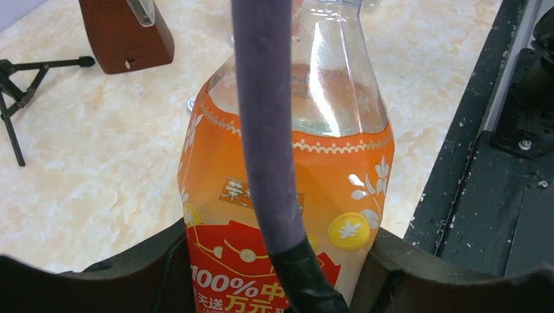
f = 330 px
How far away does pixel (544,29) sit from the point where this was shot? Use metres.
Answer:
roughly 0.361 metres
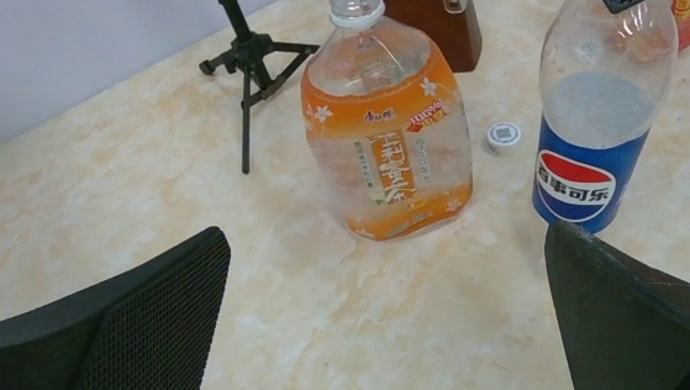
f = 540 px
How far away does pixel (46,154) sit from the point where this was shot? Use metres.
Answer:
roughly 0.593 metres
